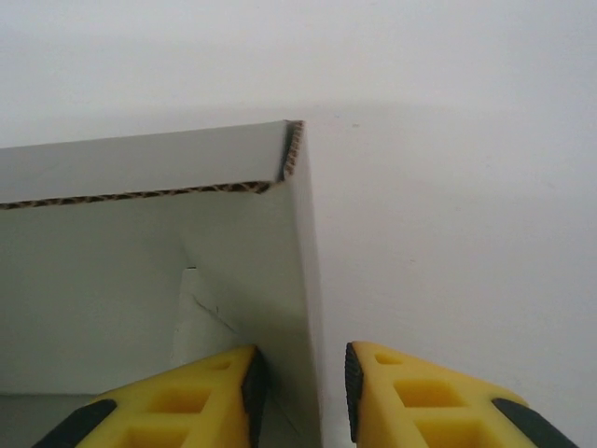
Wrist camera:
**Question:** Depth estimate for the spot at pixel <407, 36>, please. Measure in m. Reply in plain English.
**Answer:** Maybe 0.177 m.

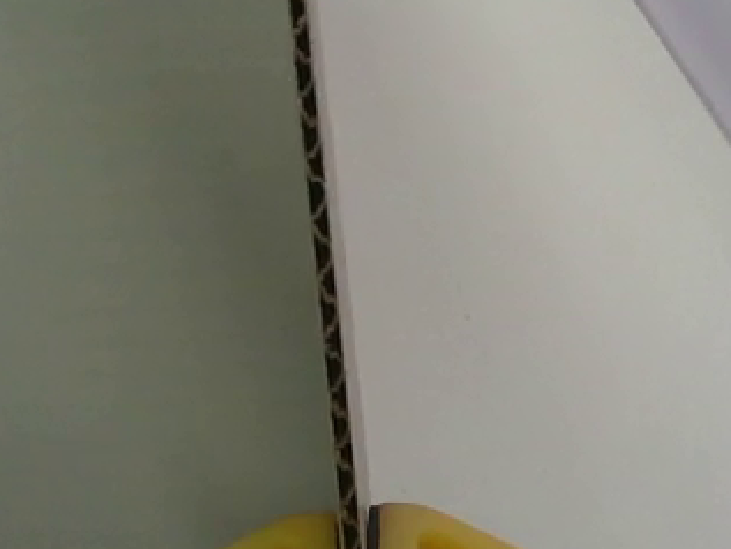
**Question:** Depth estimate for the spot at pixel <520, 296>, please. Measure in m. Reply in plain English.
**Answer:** Maybe 0.335 m.

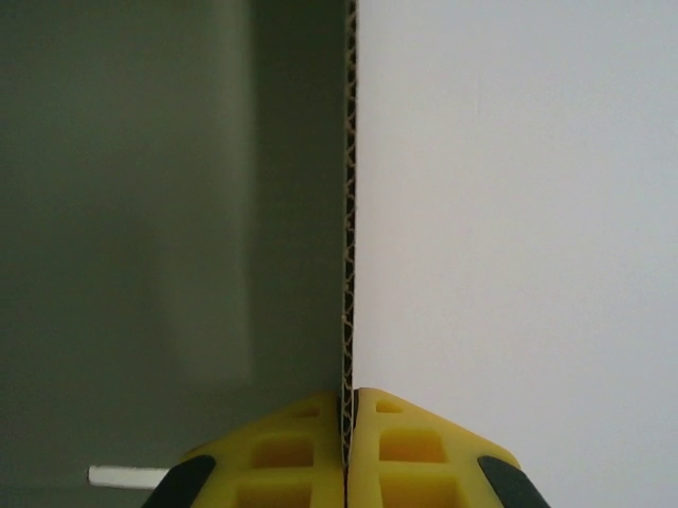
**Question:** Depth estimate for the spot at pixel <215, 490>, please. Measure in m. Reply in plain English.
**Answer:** Maybe 0.056 m.

